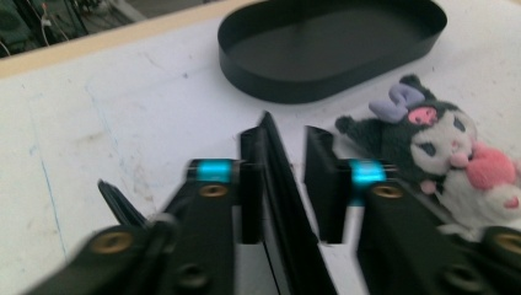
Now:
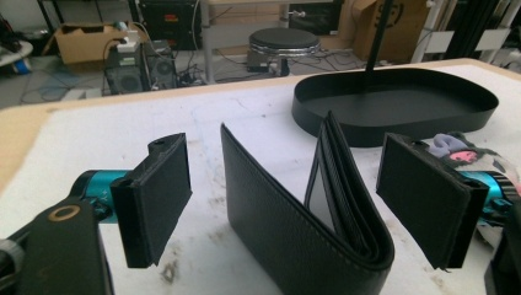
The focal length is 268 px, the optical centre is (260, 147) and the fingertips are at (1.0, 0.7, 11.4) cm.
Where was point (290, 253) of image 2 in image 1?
out of view
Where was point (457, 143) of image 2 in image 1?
[415, 95]
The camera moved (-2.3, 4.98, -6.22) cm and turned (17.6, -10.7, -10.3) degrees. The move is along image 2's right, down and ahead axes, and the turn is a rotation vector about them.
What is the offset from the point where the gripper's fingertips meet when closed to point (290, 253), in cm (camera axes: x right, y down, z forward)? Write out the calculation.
Same point in image 1: out of view, so can't triangulate
Depth ≈ 13.6 cm
Right of the camera = (x − centre x) × depth ÷ focal length = (290 − 260) × 13.6 ÷ 268 = 1.5 cm
Down from the camera = (y − centre y) × depth ÷ focal length = (253 − 147) × 13.6 ÷ 268 = 5.4 cm
From the fingertips = (right, down, depth) − fingertips = (1.5, 5.4, 13.6) − (1.0, 0.7, 11.4) = (0.5, 4.7, 2.2) cm
Between the fingers? no
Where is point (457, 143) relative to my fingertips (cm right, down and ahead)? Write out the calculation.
Same point in image 1: (415, 95)
Lens distortion: small
With the camera's turn undone = (415, 95) rotated by (-17.6, 10.7, 10.3) degrees = (492, 214)
Disparity in y = 214 − 143 = 71 px
Pixels from centre = 214 − 147 = 67 px
Depth = (focal length × move down − pixels from centre × move ahead) ÷ disparity = (268 × 4.98 − 67 × (-6.22)) ÷ 71 = (1334.64 − (-416.74)) ÷ 71 = 1751.38 ÷ 71 = 24.7 cm
Right of the camera ≈ 18.4 cm
Down from the camera ≈ -0.4 cm
From the fingertips = (right, down, depth) − fingertips = (18.4, -0.4, 24.7) − (1.0, 0.7, 11.4) = (17.4, -1.1, 13.3) cm
Between the fingers? no
